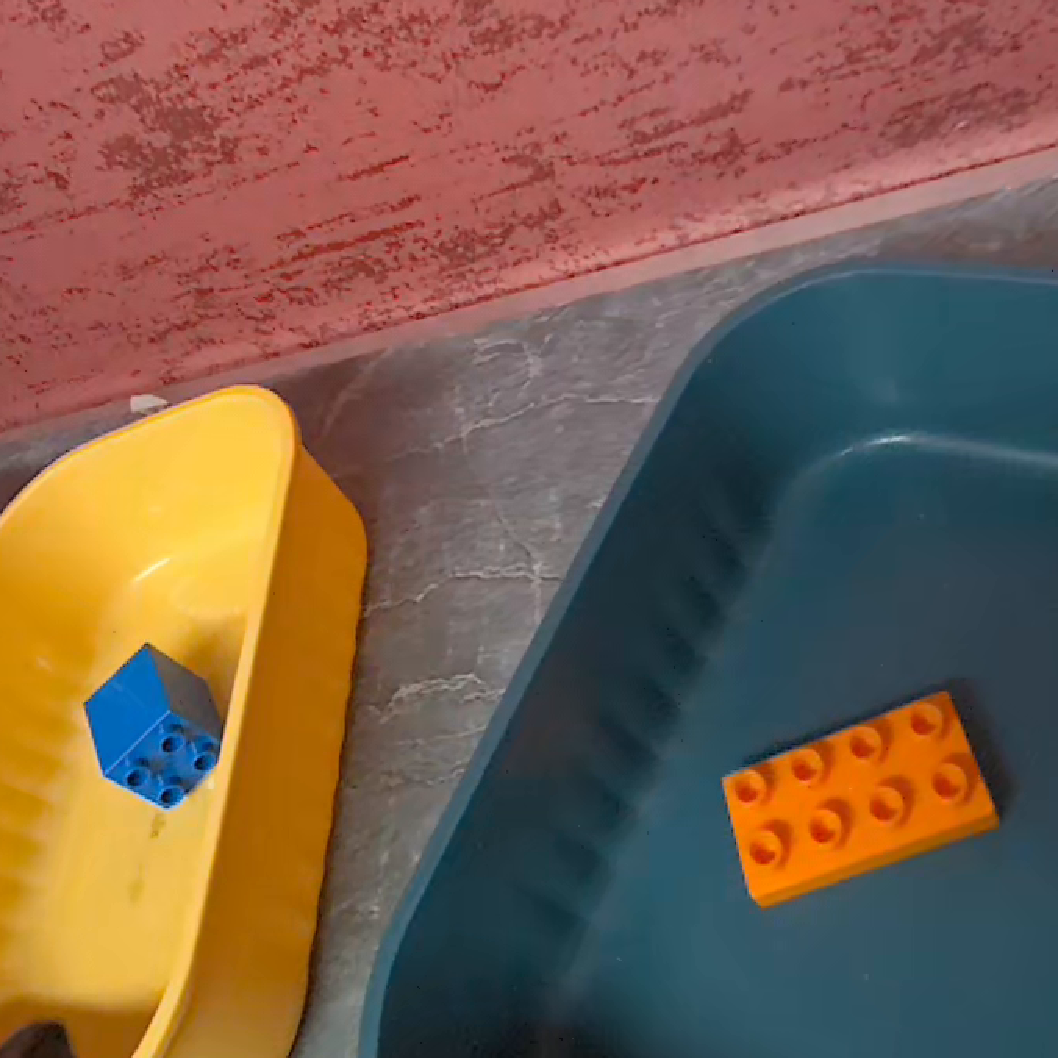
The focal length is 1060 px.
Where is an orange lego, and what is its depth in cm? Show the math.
Pixel: (864, 797)
Endpoints: (739, 848), (973, 756)
Apparent span = sqrt((973 - 739)^2 + (848 - 756)^2) = 251 px
Actual span ≈ 6.2 cm
Depth = focal length * actual span / apparent span = 1060 * 6.2 / 251 = 26.2 cm
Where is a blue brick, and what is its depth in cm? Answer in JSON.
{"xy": [155, 725], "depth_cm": 36.7}
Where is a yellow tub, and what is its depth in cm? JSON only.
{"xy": [41, 900], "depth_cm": 39.3}
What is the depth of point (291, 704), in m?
0.335
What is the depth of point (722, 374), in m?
0.299
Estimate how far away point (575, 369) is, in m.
0.420
